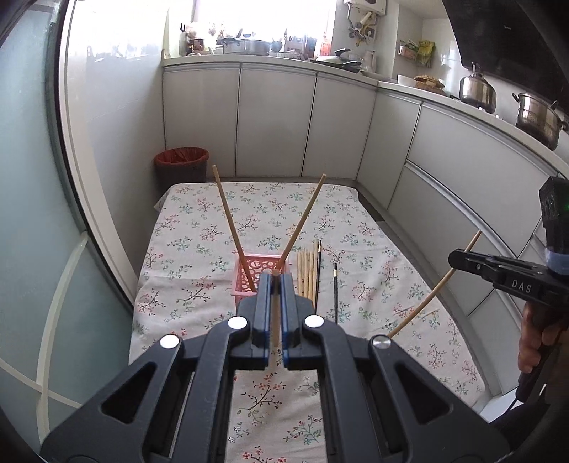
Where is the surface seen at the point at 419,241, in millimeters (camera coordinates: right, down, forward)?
(699, 84, 890)

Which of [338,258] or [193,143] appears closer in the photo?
[338,258]

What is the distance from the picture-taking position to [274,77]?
92.9cm

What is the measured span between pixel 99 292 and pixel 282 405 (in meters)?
0.357

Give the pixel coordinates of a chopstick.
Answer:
[275,321]

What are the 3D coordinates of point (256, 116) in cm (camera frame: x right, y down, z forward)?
(-9.2, -56.1, 104.8)

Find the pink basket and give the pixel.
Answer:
(245,281)

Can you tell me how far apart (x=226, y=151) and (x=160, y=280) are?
36.22 inches

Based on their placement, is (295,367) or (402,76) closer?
(295,367)

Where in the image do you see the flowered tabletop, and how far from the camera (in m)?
(199, 228), 0.496 m

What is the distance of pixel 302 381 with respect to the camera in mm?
253

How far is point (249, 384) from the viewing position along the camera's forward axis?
244 mm

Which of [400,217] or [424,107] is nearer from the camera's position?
[424,107]

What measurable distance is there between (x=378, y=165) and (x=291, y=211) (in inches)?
33.86

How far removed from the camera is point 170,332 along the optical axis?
0.286 m

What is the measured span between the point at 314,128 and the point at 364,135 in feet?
1.133

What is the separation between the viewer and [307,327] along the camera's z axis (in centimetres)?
7.6

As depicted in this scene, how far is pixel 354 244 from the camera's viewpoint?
51.2 centimetres

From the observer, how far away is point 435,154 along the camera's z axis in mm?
731

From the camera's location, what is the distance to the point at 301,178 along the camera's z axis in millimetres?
1333
